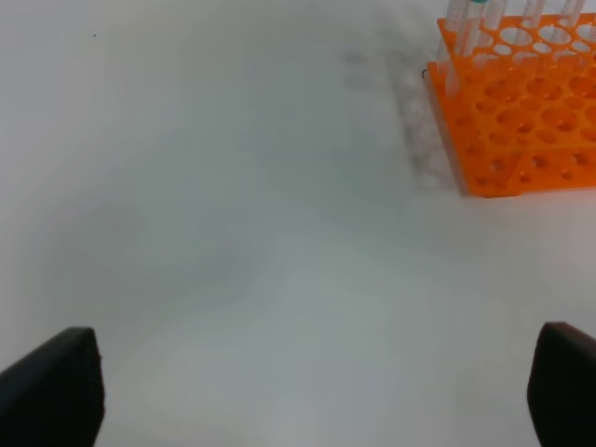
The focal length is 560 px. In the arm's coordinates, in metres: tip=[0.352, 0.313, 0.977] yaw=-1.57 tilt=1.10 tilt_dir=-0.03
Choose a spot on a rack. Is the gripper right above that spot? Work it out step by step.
Rack: pixel (521, 112)
Spot straight below the gripper: below the picture
Gap right in the picture ≈ 0.152 m
Gap up in the picture ≈ 0.249 m
Picture right, in the arm's axes = (cos(yaw), sin(yaw)) = (cos(-1.57), sin(-1.57)) = (0.001, -1.000)
Picture up, in the arm's axes = (-sin(yaw), cos(yaw)) = (1.000, 0.001)
Move = gap right · picture right + gap up · picture up = 0.152 · (0.001, -1.000) + 0.249 · (1.000, 0.001) = (0.249, -0.152) m
New position = tip + move = (0.352, 0.313) + (0.249, -0.152) = (0.601, 0.161) m
Distance to move = √(0.249² + (-0.152)²) = 0.292 m
Lined up (within 0.02 m)? 0.292 ≥ 0.02, so no
